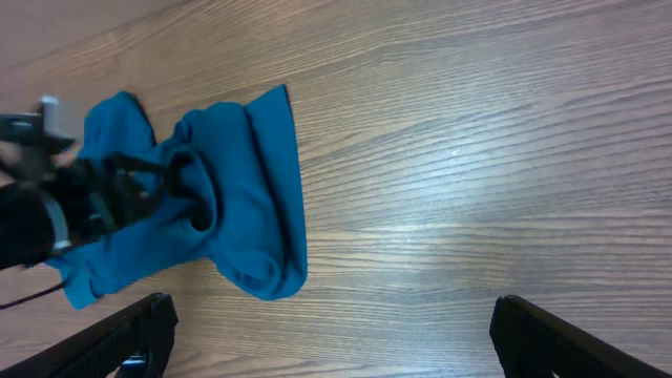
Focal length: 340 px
which way to nudge the arm for the cloth at (236, 138), left or right left
How much does the wrist need to advance for the fingertips to be even with the cloth at (236, 138), in cm? Just the number. 36.0
